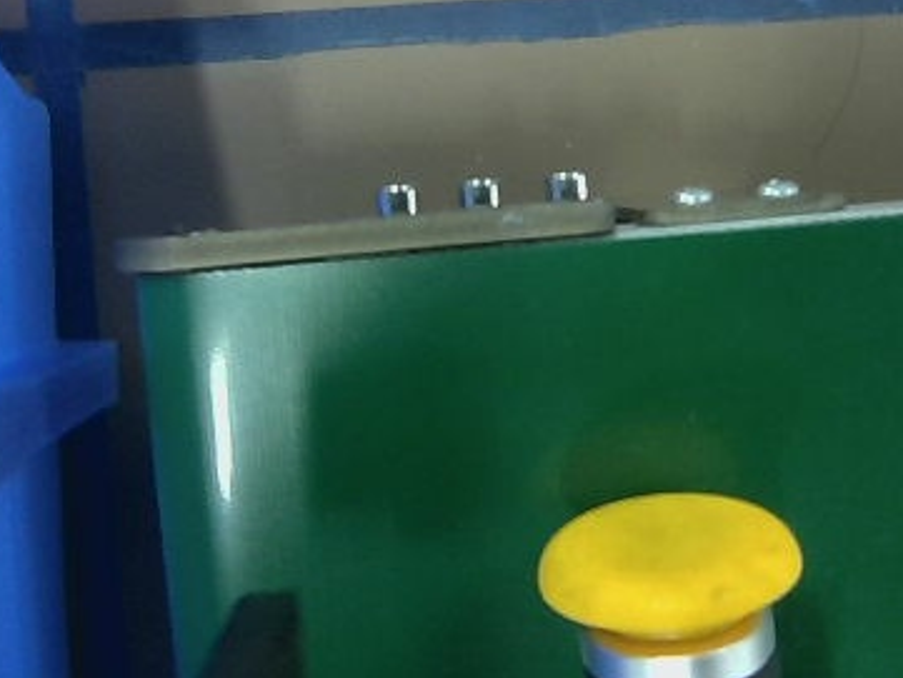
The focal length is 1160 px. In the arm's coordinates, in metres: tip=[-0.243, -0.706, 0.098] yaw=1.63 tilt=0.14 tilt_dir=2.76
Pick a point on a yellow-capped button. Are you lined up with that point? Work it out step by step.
Yellow-capped button: pixel (676, 564)
Spot straight below the gripper: (607, 595)
Gap right in the picture ≈ 0.011 m
Gap up in the picture ≈ 0.004 m
Picture right, in the arm's axes = (cos(yaw), sin(yaw)) = (cos(1.63), sin(1.63)) = (-0.059, 0.998)
Picture up, in the arm's axes = (-sin(yaw), cos(yaw)) = (-0.998, -0.059)
Move = gap right · picture right + gap up · picture up = 0.011 · (-0.059, 0.998) + 0.004 · (-0.998, -0.059) = (-0.005, 0.011) m
Target = tip + move = (-0.243, -0.706) + (-0.005, 0.011) = (-0.248, -0.695) m
Distance to move = √((-0.005)² + 0.011²) = 0.012 m
Lined up (within 0.02 m)? 0.012 < 0.02, so yes
